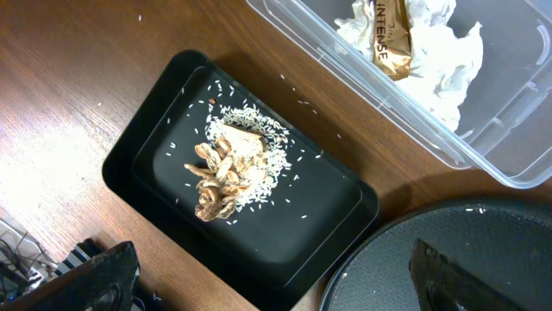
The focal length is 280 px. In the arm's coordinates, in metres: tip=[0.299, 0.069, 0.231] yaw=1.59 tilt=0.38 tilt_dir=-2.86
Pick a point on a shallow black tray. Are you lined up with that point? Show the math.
Shallow black tray: pixel (271, 253)
Going straight down, the gripper lands at: (297, 167)
Gap right in the image ≈ -0.031 m
Gap up in the image ≈ -0.107 m
Image right, in the arm's axes = (cos(yaw), sin(yaw)) = (cos(1.59), sin(1.59)) = (-0.019, 1.000)
Image up, in the arm's axes = (-sin(yaw), cos(yaw)) = (-1.000, -0.019)
Move = gap right × image right + gap up × image up = -0.031 × (-0.019, 1.000) + (-0.107) × (-1.000, -0.019) = (0.108, -0.029) m
Target = tip + move = (0.299, 0.069) + (0.108, -0.029) = (0.407, 0.040) m
Length of the move = √(0.108² + (-0.029)²) = 0.112 m
Lined up (within 0.02 m)? 0.112 ≥ 0.02, so no
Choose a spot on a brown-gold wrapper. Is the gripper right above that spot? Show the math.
Brown-gold wrapper: pixel (392, 27)
Going straight down, the gripper lands at: (297, 167)
Gap right in the image ≈ 0.093 m
Gap up in the image ≈ 0.145 m
Image right, in the arm's axes = (cos(yaw), sin(yaw)) = (cos(1.59), sin(1.59)) = (-0.019, 1.000)
Image up, in the arm's axes = (-sin(yaw), cos(yaw)) = (-1.000, -0.019)
Move = gap right × image right + gap up × image up = 0.093 × (-0.019, 1.000) + 0.145 × (-1.000, -0.019) = (-0.147, 0.090) m
Target = tip + move = (0.299, 0.069) + (-0.147, 0.090) = (0.152, 0.159) m
Length of the move = √((-0.147)² + 0.090²) = 0.172 m
Lined up (within 0.02 m)? 0.172 ≥ 0.02, so no
